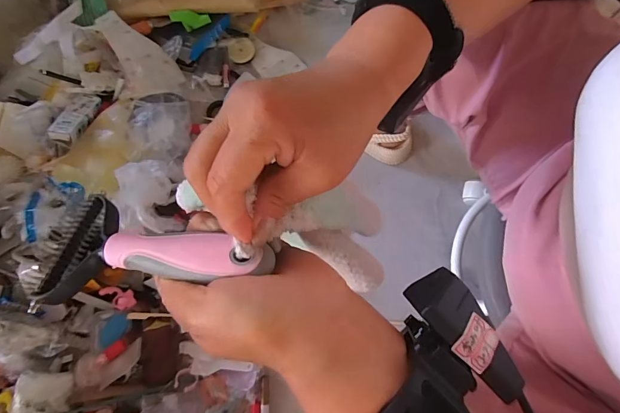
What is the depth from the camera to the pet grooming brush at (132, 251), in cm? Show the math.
Edges: (30, 289), (274, 254)
Real span parallel to the image plane ≈ 15.5 cm
Span in pixels = √((274 - 30)² + (289 - 254)²) = 246 px
Focal length ≈ 370 px
Depth = focal length · real span / span in pixels = 370 · 15.5 / 246 = 23.3 cm
